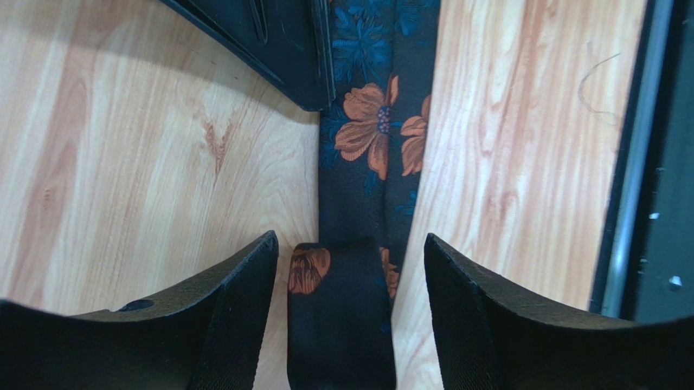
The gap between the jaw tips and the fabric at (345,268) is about 1.1 cm.
